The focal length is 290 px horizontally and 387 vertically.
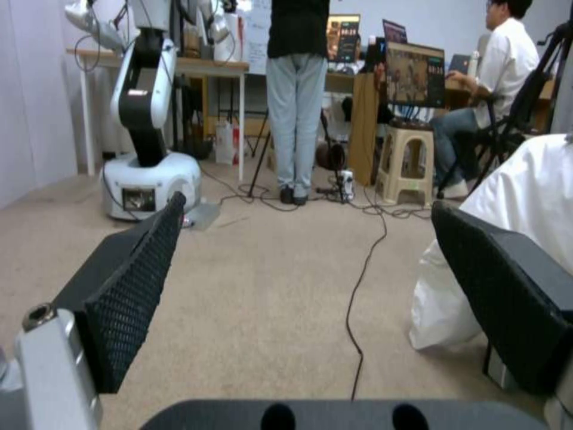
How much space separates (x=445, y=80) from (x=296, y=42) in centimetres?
135.6

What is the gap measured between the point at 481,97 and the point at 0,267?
270.4cm

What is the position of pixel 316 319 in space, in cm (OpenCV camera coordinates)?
(9.1, 25.7, 99.5)

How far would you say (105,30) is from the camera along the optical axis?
5.189 feet

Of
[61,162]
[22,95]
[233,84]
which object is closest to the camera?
[22,95]

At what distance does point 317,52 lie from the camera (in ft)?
5.81

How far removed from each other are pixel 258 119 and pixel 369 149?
6.939ft

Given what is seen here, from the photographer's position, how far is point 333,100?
3.58m

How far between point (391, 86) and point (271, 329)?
1614 mm

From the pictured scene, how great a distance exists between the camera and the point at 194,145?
3.10m

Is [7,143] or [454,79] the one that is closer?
[7,143]

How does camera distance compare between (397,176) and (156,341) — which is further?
(397,176)

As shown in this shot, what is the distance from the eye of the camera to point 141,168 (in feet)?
4.88

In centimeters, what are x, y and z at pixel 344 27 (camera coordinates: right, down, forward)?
(56.0, -146.4, 299.0)

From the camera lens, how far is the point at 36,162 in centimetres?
185.6

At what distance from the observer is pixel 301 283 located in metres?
1.18

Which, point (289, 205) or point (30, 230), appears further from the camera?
point (289, 205)

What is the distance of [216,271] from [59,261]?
0.65 metres

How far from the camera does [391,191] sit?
2178mm

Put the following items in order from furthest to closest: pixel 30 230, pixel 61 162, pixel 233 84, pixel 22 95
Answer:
pixel 233 84
pixel 61 162
pixel 22 95
pixel 30 230

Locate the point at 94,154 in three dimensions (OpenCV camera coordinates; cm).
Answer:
(-151.7, -36.8, 225.4)

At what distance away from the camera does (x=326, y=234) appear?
161.4 cm

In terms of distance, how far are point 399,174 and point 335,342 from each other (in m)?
1.50
